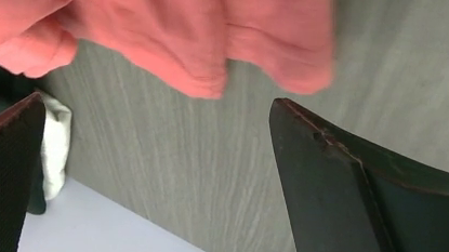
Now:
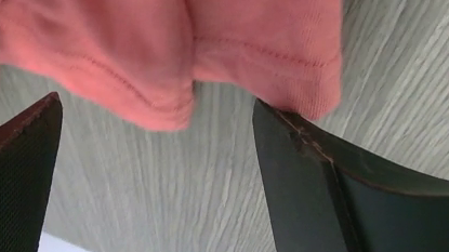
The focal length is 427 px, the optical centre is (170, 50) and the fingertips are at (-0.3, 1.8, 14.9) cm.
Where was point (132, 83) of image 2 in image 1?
[179, 57]
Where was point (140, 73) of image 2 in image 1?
[185, 50]
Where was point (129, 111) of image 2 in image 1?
[176, 81]
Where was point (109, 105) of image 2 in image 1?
[161, 75]
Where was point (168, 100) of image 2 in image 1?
[204, 72]
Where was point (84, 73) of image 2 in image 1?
[144, 48]
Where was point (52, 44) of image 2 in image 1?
[121, 24]
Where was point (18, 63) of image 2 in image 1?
[93, 38]
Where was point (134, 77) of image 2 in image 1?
[181, 53]
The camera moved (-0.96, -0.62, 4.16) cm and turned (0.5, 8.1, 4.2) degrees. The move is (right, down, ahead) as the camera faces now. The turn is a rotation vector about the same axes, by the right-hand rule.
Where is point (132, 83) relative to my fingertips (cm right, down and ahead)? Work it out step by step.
Same point in image 1: (179, 57)
Lens distortion: small
Without the rotation = (179, 57) rotated by (-0.5, -8.1, -4.2) degrees = (119, 62)
Disparity in y = 62 - 83 = -21 px
Pixels from centre = 62 - 50 = 12 px
Depth = (focal length * move down - pixels from centre * move ahead) / disparity = (427 * (-0.62) - 12 * 4.16) / (-21) = (-264.74 - 49.92) / (-21) = -314.66 / (-21) = 15.0 cm
Right of the camera = (x - centre x) * depth / focal length = (132 - 170) * 15.0 / 427 = -1.3 cm
Down from the camera = (y - centre y) * depth / focal length = (83 - 50) * 15.0 / 427 = 1.2 cm
Offset = (right, down, depth) - fingertips = (-1.3, 1.2, 15.0) - (-0.3, 1.8, 14.9) = (-1.0, -0.6, 0.1) cm
Would the fingertips close on that exact spot? maybe
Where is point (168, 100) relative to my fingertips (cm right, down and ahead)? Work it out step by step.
Same point in image 1: (204, 72)
Lens distortion: small
Without the rotation = (204, 72) rotated by (-0.5, -8.1, -4.2) degrees = (145, 75)
Disparity in y = 75 - 100 = -25 px
Pixels from centre = 75 - 50 = 25 px
Depth = (focal length * move down - pixels from centre * move ahead) / disparity = (427 * (-0.62) - 25 * 4.16) / (-25) = (-264.74 - 104) / (-25) = -368.74 / (-25) = 14.7 cm
Right of the camera = (x - centre x) * depth / focal length = (168 - 170) * 14.7 / 427 = -0.1 cm
Down from the camera = (y - centre y) * depth / focal length = (100 - 50) * 14.7 / 427 = 1.7 cm
Offset = (right, down, depth) - fingertips = (-0.1, 1.7, 14.7) - (-0.3, 1.8, 14.9) = (0.2, -0.1, -0.2) cm
Would the fingertips close on that exact spot? yes
